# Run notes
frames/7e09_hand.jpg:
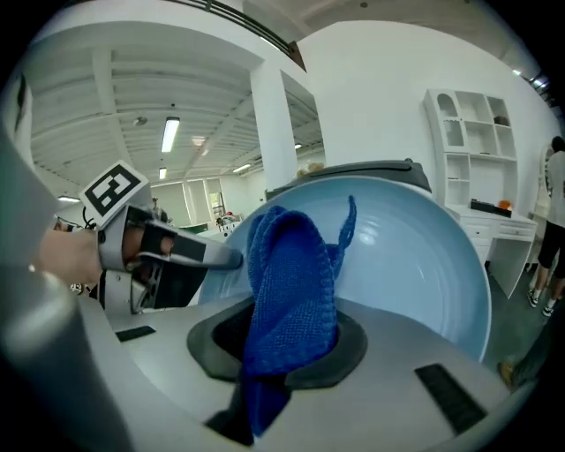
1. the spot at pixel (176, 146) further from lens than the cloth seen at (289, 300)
yes
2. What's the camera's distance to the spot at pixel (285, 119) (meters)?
1.04
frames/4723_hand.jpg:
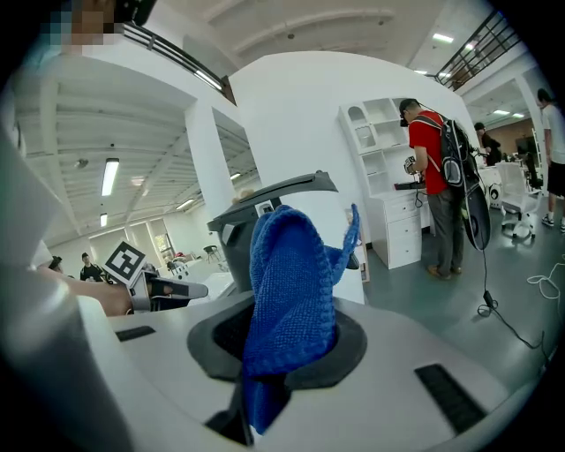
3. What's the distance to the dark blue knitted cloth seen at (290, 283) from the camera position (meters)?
0.07
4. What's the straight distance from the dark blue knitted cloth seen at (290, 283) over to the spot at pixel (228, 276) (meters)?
1.30
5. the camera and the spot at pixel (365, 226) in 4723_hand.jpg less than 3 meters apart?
yes
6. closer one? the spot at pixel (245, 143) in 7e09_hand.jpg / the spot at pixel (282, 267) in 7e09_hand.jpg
spot at pixel (282, 267) in 7e09_hand.jpg
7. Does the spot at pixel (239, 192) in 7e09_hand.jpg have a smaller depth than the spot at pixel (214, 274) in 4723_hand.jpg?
no
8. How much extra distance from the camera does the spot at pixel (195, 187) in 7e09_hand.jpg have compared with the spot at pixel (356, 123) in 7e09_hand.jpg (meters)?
3.40
